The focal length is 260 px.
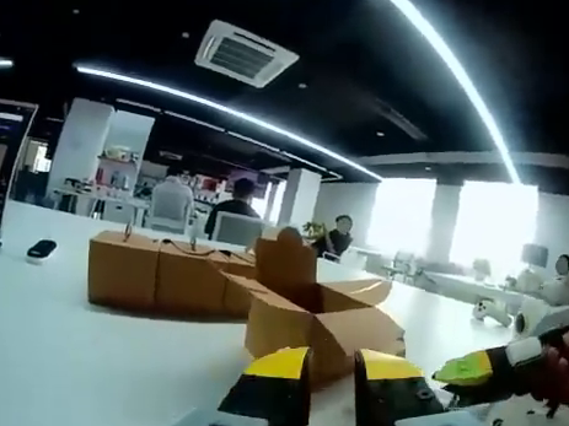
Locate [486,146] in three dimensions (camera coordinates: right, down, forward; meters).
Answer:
(3.060, -1.121, 3.039)

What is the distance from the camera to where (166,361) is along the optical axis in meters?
0.200

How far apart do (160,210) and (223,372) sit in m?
2.737

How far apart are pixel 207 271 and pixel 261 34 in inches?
94.74

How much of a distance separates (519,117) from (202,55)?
366.4 centimetres

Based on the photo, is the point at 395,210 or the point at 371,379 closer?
the point at 371,379

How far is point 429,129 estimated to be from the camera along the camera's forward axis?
323.0 cm

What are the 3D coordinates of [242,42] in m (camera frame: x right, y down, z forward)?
(-0.464, -1.627, 2.072)

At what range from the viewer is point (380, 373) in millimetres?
74

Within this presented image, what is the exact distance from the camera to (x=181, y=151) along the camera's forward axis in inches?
221.73

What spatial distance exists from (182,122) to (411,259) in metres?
5.378

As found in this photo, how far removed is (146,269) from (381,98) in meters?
3.313

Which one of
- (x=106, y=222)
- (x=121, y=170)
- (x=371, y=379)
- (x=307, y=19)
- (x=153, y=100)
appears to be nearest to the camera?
(x=371, y=379)

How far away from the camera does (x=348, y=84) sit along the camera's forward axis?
2775 mm

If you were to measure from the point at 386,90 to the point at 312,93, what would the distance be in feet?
3.213

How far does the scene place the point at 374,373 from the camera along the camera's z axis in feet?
0.247

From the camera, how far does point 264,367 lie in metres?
0.089

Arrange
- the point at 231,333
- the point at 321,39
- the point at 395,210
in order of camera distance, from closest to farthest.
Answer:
the point at 231,333
the point at 321,39
the point at 395,210

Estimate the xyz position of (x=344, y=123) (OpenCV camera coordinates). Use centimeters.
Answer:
(91.2, -143.5, 386.0)

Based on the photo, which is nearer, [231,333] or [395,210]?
[231,333]

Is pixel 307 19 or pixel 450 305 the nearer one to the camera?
pixel 450 305

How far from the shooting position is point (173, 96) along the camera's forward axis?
12.768 ft

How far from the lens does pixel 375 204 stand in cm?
547.8
